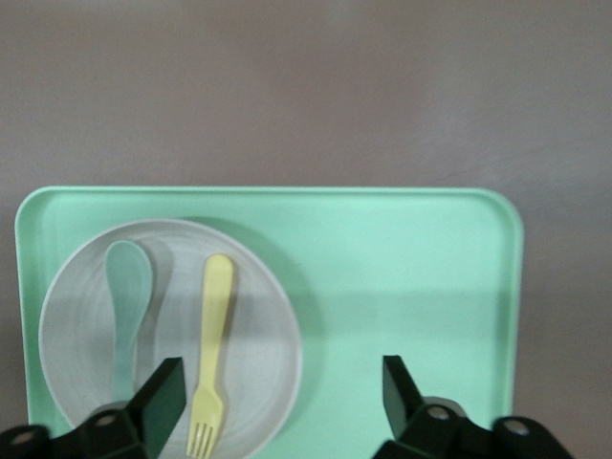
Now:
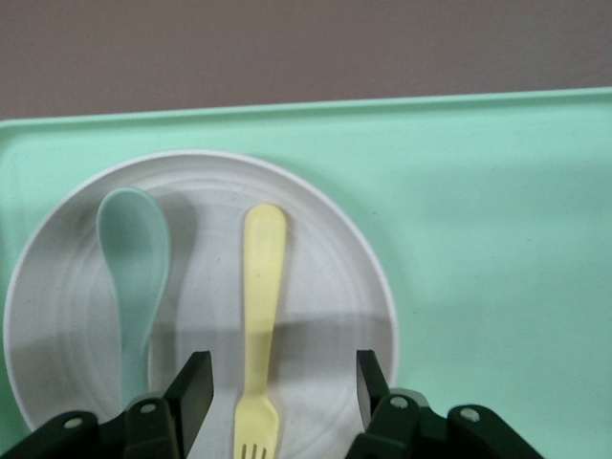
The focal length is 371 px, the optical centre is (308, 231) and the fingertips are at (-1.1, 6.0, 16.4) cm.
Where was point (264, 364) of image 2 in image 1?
[212, 365]
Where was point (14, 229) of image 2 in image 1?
[51, 259]
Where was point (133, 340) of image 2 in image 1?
[123, 343]
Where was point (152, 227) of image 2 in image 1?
[141, 266]
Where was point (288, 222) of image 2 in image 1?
[235, 268]
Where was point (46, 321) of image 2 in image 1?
[67, 324]
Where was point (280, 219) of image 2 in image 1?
[229, 266]
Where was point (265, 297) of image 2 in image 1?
[216, 319]
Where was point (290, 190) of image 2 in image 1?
[234, 248]
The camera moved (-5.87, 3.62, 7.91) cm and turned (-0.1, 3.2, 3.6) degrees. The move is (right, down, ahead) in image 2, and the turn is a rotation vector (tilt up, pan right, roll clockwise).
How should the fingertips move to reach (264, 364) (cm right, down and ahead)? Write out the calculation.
Match in image 1: (212, 365)
Lens distortion: small
Without the rotation = (212, 365) rotated by (0.1, -3.2, -3.6) degrees = (198, 373)
Disparity in x = 198 - 264 = -66 px
Pixels from centre = 198 - 308 = -110 px
Depth = (focal length × move right - pixels from centre × move ahead) / disparity = (371 × (-5.87) - (-110) × 7.91) / (-66) = (-2177.77 - (-870.1)) / (-66) = -1307.67 / (-66) = 19.8 cm
Right of the camera = (x - centre x) × depth / focal length = (264 - 308) × 19.8 / 371 = -2.3 cm
Down from the camera = (y - centre y) × depth / focal length = (364 - 231) × 19.8 / 371 = 7.1 cm
From the fingertips = (right, down, depth) - fingertips = (-2.3, 7.1, 19.8) - (-1.1, 6.0, 16.4) = (-1.2, 1.1, 3.4) cm
Between the fingers? no
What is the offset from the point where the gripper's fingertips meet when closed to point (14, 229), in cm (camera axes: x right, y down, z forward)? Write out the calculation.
Match in image 1: (51, 259)
Lens distortion: small
Without the rotation = (51, 259) rotated by (0.1, -3.2, -3.6) degrees = (22, 277)
Disparity in y = 277 - 229 = 48 px
Pixels from centre = 277 - 231 = 46 px
Depth = (focal length × move down - pixels from centre × move ahead) / disparity = (371 × 3.62 - 46 × 7.91) / 48 = (1343.02 - 363.86) / 48 = 979.16 / 48 = 20.4 cm
Right of the camera ≈ -16.4 cm
Down from the camera ≈ -0.1 cm
From the fingertips = (right, down, depth) - fingertips = (-16.4, -0.1, 20.4) - (-1.1, 6.0, 16.4) = (-15.3, -6.1, 4.0) cm
Between the fingers? no
